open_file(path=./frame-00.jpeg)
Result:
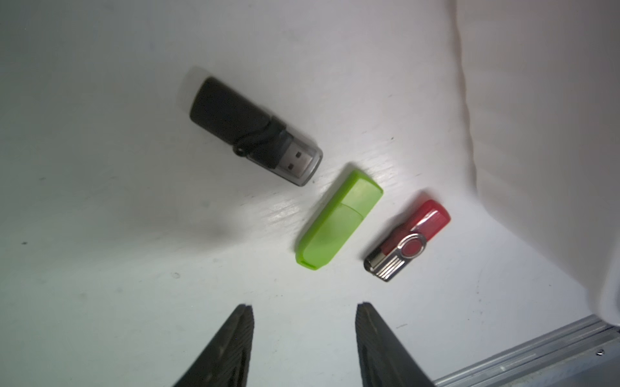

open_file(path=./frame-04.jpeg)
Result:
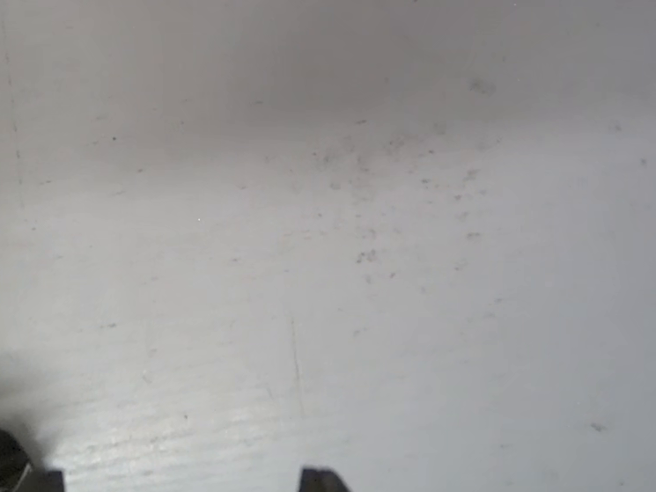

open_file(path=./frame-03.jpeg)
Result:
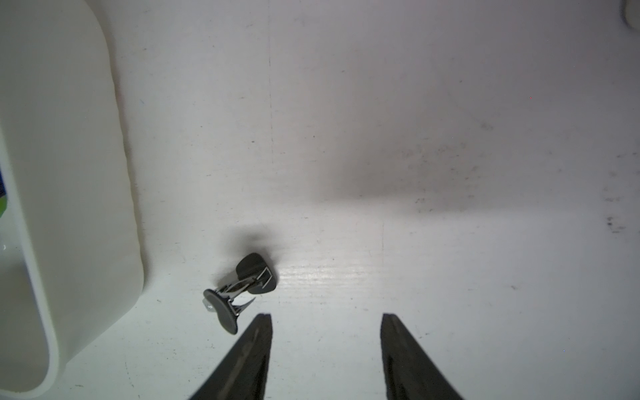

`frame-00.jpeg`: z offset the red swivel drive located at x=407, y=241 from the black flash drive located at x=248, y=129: 4 cm.
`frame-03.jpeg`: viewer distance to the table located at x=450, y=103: 12 cm.
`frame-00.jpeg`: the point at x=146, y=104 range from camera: 8 cm.
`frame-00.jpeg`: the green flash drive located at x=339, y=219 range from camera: 11 cm.
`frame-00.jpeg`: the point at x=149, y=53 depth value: 8 cm.
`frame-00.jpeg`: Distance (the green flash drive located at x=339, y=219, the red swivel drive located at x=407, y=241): 4 cm.
